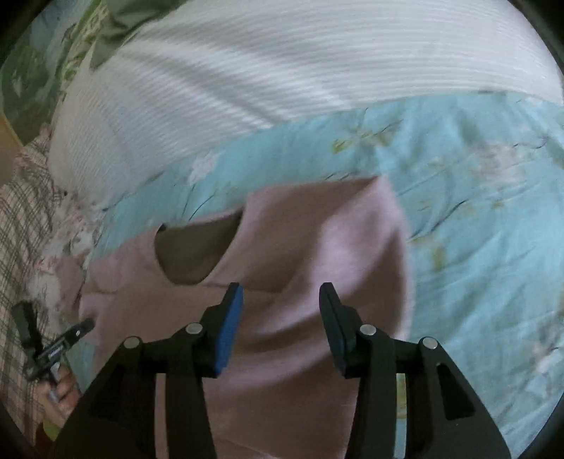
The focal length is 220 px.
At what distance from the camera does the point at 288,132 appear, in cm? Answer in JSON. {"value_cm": 27}
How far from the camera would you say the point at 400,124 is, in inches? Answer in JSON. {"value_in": 8}
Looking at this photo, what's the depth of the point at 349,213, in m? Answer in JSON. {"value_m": 0.15}
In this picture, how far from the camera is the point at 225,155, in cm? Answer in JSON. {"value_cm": 30}
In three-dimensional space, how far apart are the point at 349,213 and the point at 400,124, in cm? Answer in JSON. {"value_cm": 14}
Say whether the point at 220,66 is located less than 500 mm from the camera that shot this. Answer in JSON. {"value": true}
